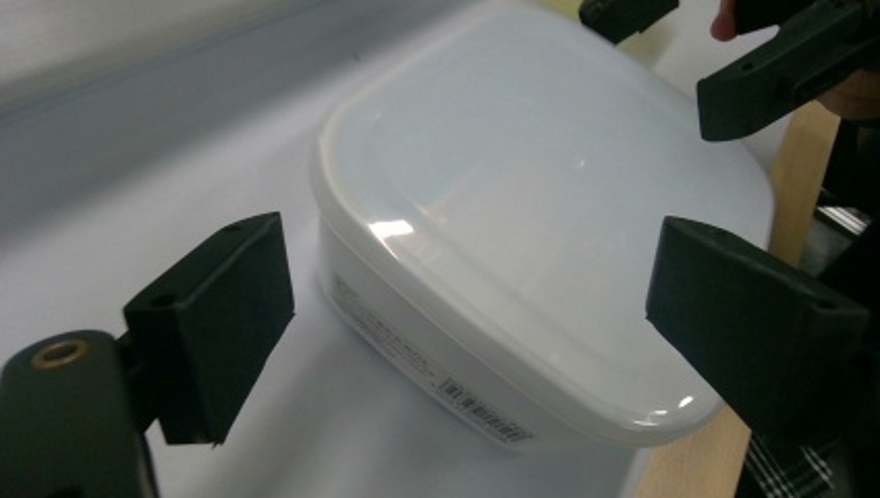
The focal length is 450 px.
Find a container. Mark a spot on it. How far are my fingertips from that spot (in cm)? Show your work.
Where the fingertips would meet: at (480, 257), depth ≈ 11.2 cm
Container: at (519, 218), depth ≈ 11.2 cm
Ahead = object depth - fingertip depth = 11.2 - 11.2 = 0.0 cm
Right of the fingertips ≈ 1.0 cm
Down from the fingertips ≈ -0.9 cm
Straight-line distance = sqrt(ahead^2 + right^2 + down^2) = sqrt(0.0^2 + 1.0^2 + (-0.9)^2) = 1.3 cm
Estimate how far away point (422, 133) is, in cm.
11.6
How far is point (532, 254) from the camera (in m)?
0.107
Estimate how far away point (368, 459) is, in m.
0.132
